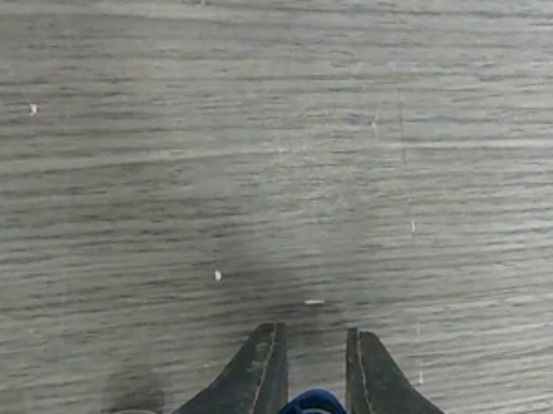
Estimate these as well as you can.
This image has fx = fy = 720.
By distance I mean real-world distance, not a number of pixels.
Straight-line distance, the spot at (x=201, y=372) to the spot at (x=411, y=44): 8.0 centimeters.
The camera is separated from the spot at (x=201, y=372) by 14.9 centimeters.
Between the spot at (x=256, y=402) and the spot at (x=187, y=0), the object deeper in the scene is the spot at (x=187, y=0).
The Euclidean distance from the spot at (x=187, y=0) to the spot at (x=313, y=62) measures 2.6 centimeters.
